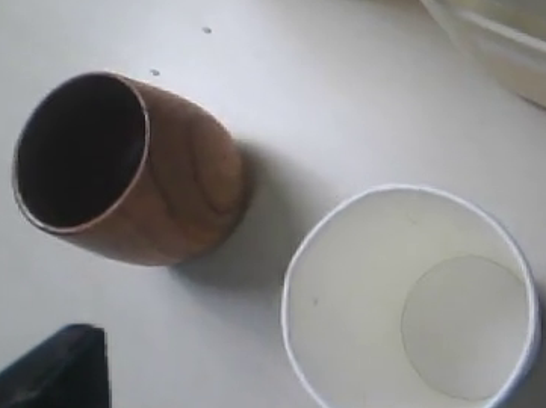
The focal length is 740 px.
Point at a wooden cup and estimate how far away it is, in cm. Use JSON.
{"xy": [89, 192], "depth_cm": 33.0}
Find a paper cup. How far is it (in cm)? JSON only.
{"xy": [412, 316], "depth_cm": 29.6}
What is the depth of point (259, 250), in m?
0.33
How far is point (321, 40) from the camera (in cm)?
35.2
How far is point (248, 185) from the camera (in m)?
0.35
